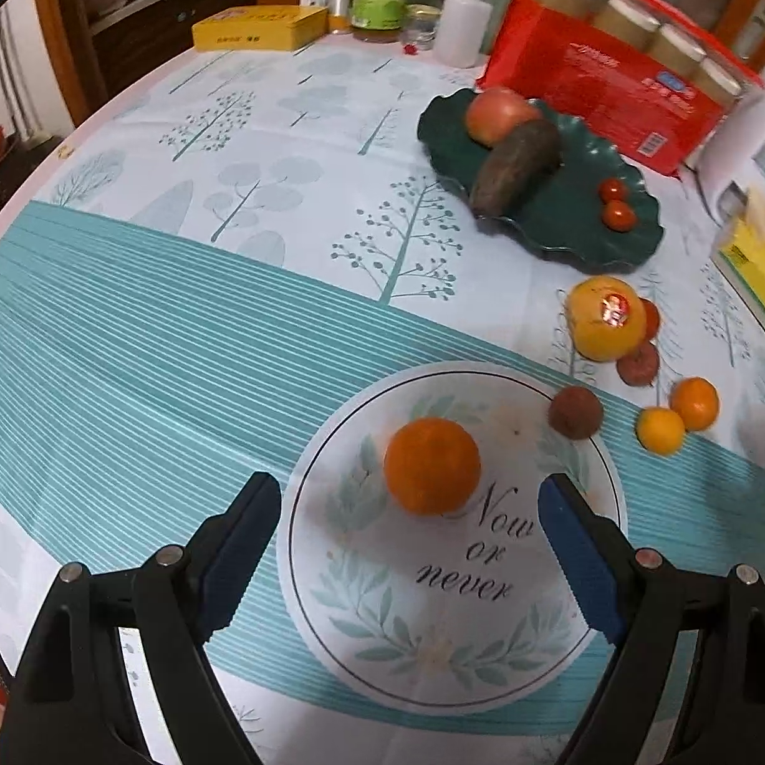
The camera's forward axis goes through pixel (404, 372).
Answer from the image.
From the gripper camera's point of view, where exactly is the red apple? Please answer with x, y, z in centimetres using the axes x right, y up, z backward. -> 7.6, 22.5, -26.0
